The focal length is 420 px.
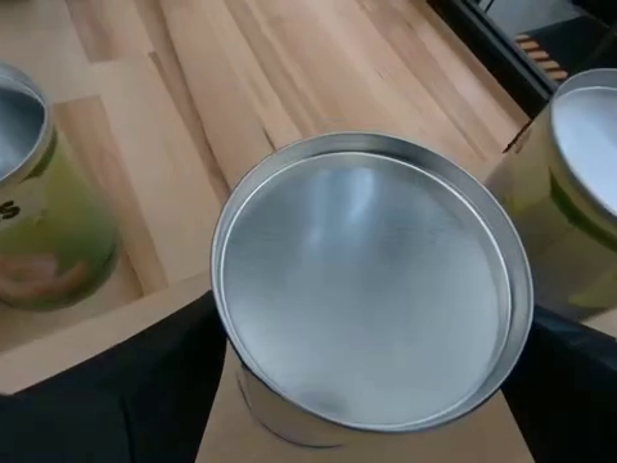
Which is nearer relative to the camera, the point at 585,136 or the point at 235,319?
the point at 235,319

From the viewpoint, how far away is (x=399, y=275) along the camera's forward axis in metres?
0.089

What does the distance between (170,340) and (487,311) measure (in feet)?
0.209

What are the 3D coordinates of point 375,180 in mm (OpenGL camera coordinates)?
(16, 12, -99)

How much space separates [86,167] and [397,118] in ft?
0.691

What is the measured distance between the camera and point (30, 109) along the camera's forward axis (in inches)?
6.00

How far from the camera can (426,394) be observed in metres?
0.077

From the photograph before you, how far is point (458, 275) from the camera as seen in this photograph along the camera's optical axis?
9.0 cm

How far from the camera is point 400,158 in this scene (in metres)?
0.102

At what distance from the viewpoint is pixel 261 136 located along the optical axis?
281 millimetres

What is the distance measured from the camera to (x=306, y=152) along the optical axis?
98mm

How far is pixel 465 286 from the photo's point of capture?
0.088 m

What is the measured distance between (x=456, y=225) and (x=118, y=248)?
193 millimetres

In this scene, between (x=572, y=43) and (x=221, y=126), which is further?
(x=572, y=43)

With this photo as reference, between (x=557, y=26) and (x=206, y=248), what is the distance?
224.7 centimetres

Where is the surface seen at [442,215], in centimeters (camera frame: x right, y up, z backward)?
(3.2, 0.4, -9.7)

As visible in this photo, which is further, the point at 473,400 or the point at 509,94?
the point at 509,94

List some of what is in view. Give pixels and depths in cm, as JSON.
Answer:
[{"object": "can", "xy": [369, 299], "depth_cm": 8.6}]
